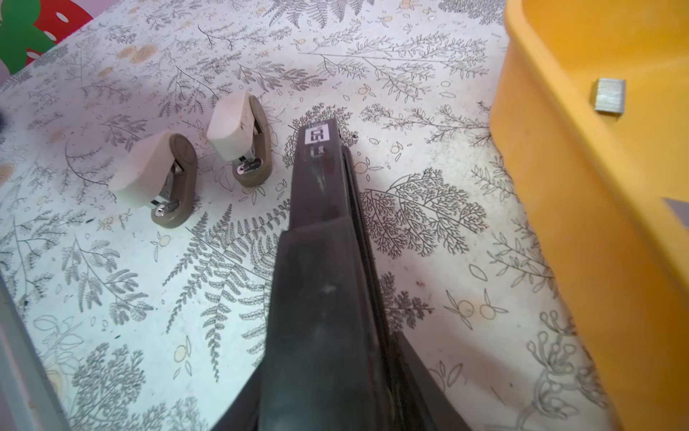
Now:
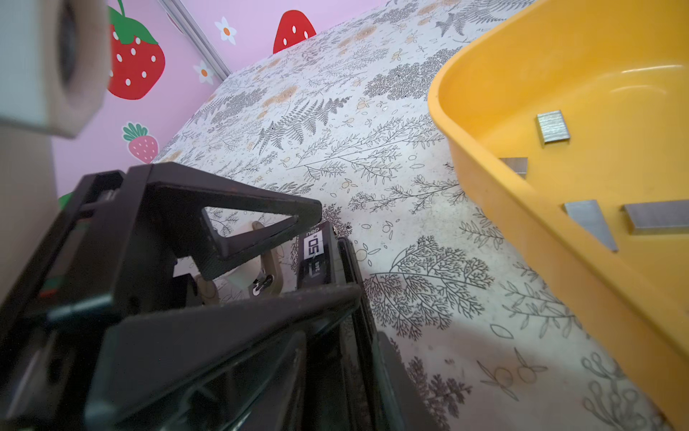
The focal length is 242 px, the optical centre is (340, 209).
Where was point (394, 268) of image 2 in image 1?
[392, 190]
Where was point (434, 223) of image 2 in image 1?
[446, 158]
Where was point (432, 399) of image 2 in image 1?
[394, 309]
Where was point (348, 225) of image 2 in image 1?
[354, 134]
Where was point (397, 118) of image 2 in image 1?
[442, 34]
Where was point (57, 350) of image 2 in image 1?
moved
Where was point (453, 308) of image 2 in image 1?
[439, 241]
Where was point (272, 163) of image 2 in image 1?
[283, 40]
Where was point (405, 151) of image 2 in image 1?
[440, 74]
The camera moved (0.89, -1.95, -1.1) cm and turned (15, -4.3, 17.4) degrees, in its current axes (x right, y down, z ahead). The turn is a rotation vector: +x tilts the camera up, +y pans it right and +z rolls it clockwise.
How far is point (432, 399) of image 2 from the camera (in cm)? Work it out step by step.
Same point in image 1: (394, 309)
Lens distortion: small, but non-square pixels can throw off triangulation
Depth by eye: about 11.2 cm
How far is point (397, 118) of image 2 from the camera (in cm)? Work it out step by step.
Same point in image 1: (442, 34)
Lens distortion: small, but non-square pixels can throw off triangulation
Depth by eye: about 24.6 cm
